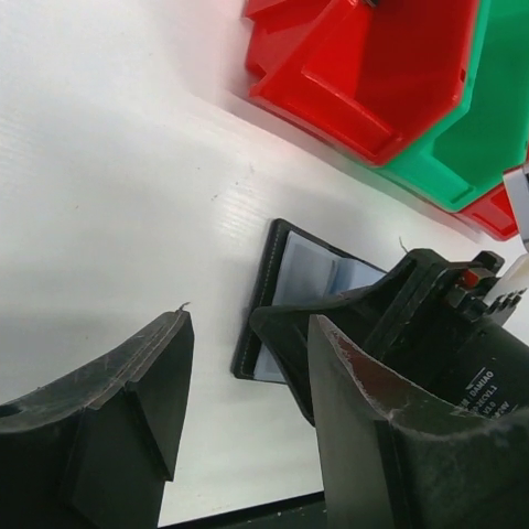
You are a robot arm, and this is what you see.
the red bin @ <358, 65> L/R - right
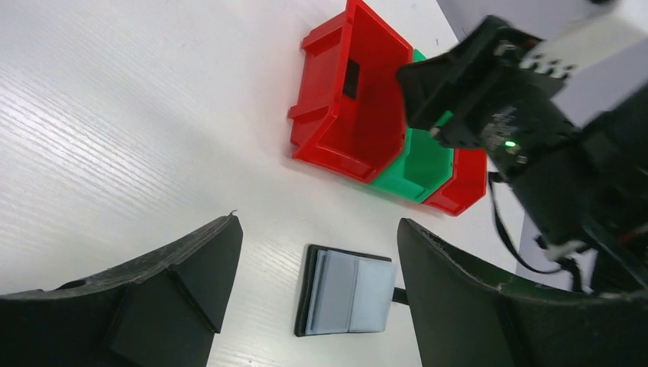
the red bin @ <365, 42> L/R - right
